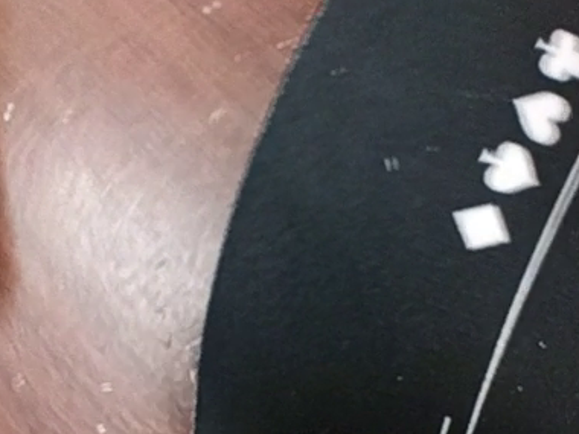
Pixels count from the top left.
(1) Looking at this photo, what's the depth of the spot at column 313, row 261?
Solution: 0.084 m.
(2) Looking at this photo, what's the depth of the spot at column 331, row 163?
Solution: 0.082 m.
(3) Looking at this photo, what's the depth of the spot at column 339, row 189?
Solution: 0.082 m.
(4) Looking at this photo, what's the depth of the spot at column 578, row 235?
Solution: 0.078 m.
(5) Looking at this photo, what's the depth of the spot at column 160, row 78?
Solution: 0.086 m.
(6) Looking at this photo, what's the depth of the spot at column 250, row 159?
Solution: 0.084 m.
